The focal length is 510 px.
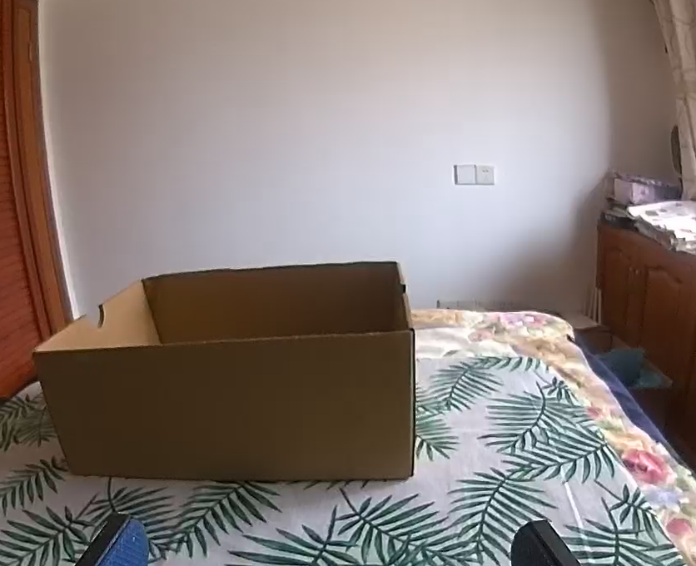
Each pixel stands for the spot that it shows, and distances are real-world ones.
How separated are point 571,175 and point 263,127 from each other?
4.467ft

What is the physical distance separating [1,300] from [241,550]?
1.184 metres

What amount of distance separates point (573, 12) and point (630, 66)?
357mm

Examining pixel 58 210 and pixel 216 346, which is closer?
pixel 216 346

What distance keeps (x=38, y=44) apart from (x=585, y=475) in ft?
9.103

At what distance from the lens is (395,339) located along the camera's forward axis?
0.341m

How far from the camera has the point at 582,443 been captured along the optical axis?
40.1 centimetres

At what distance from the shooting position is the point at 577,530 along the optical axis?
296 millimetres

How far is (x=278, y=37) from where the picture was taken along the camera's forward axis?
2.043 m

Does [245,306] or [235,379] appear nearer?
[235,379]

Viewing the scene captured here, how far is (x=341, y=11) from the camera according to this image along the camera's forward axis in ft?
6.584

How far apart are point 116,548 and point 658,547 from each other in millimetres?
335

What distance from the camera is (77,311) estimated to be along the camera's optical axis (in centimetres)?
236.4

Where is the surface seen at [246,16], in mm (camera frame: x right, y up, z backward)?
(-422, 1198, -2019)

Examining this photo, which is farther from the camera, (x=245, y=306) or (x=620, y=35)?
(x=620, y=35)

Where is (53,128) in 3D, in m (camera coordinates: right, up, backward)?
(-1.410, 0.824, -2.148)

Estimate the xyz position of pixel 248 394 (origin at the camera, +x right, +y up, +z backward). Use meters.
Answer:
(-0.071, -0.079, -0.356)

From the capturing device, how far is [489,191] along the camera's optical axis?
2.172 meters

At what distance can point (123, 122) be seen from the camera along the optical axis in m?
2.146

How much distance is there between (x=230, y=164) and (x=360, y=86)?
2.148 feet

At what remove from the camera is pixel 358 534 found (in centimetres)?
31.5

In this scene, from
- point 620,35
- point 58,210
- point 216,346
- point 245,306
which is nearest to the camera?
point 216,346

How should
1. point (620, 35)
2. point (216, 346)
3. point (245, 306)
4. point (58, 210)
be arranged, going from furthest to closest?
point (58, 210), point (620, 35), point (245, 306), point (216, 346)
